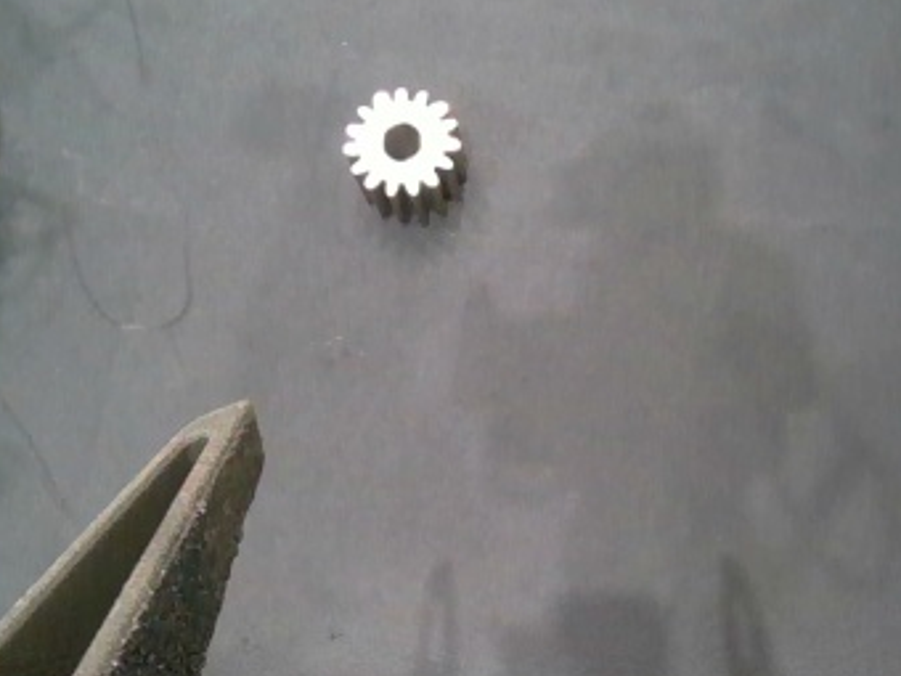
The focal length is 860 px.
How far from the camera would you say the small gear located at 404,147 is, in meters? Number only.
0.321
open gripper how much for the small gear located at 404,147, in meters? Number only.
0.039
